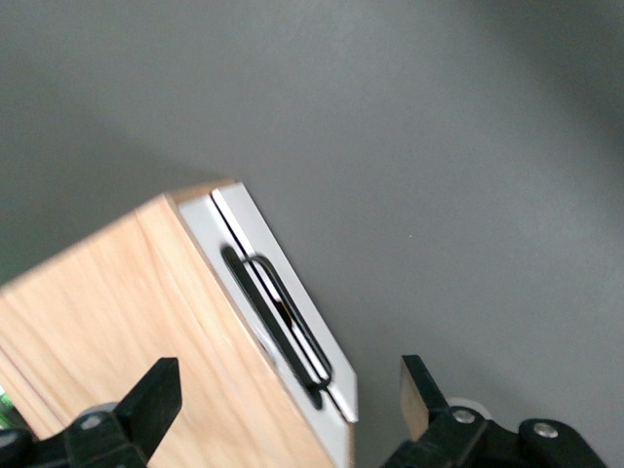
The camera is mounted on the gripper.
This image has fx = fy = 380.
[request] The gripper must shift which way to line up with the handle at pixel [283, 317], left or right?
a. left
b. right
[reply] a. left
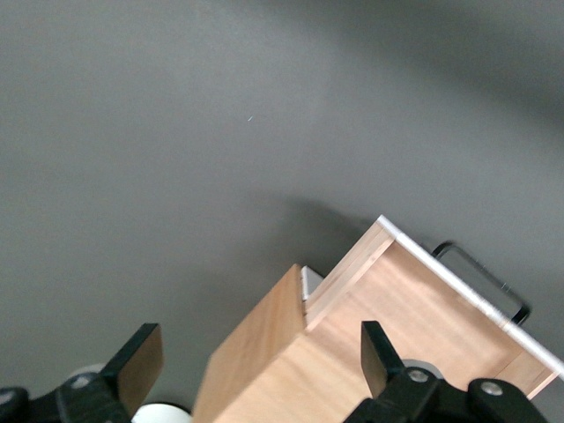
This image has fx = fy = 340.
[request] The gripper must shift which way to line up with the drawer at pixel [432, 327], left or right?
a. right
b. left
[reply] a. right
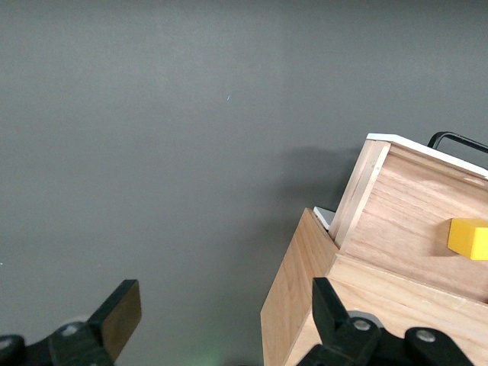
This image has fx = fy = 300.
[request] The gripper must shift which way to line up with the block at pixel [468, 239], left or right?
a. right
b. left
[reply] a. right
